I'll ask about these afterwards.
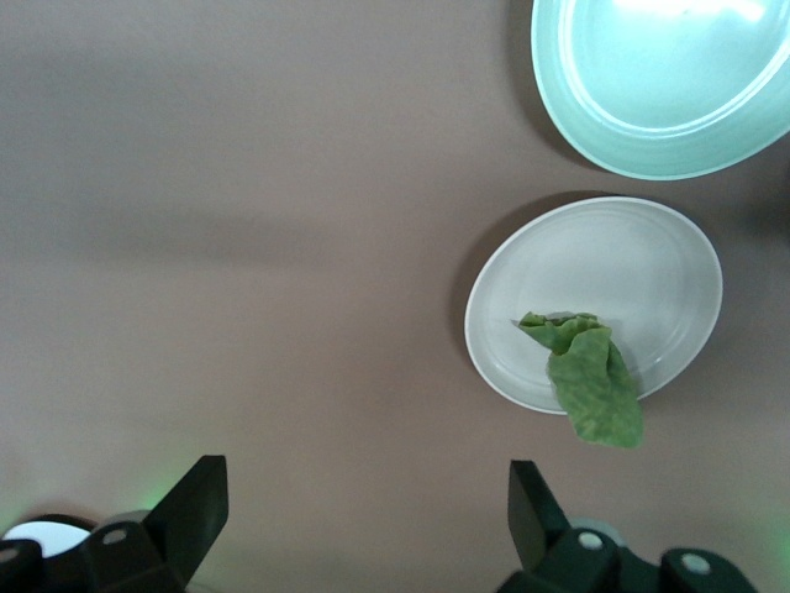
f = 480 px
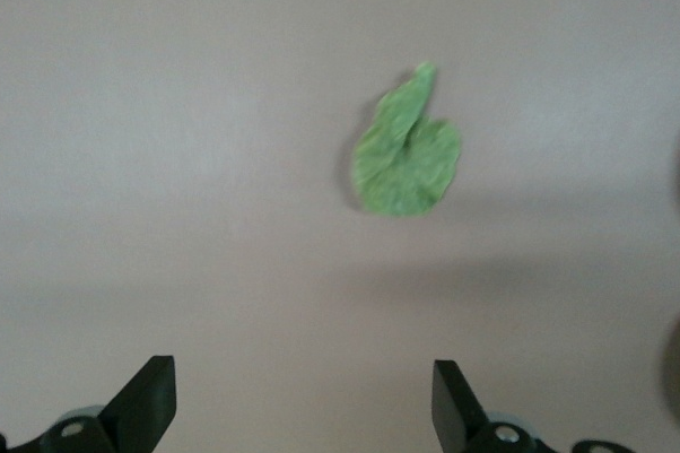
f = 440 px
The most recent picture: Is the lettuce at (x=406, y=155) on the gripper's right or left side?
right

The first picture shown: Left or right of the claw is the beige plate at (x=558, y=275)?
right

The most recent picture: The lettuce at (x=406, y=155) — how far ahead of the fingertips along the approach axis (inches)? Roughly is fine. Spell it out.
eleven inches

